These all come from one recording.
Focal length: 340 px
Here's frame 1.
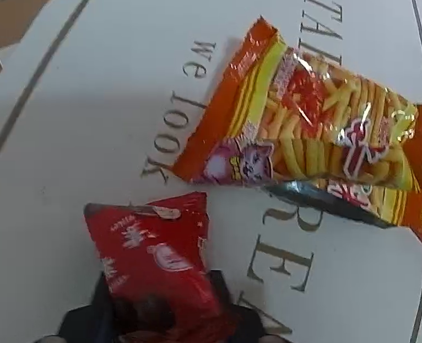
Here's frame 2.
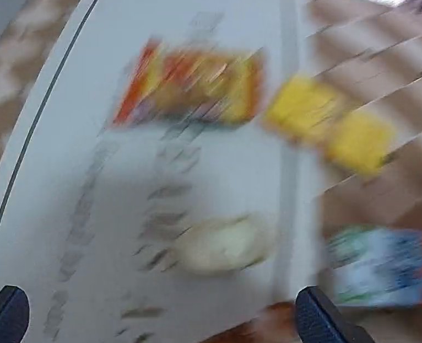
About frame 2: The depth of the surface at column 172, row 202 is 0.230 meters.
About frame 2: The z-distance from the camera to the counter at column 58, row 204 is 0.229 meters.
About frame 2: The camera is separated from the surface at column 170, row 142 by 0.252 meters.
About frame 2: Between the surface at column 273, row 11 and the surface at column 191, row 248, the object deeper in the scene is the surface at column 273, row 11.
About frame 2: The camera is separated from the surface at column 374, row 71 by 0.287 meters.
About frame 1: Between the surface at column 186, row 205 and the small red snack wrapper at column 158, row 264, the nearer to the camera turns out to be the small red snack wrapper at column 158, row 264.
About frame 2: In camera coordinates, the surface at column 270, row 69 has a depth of 0.284 meters.
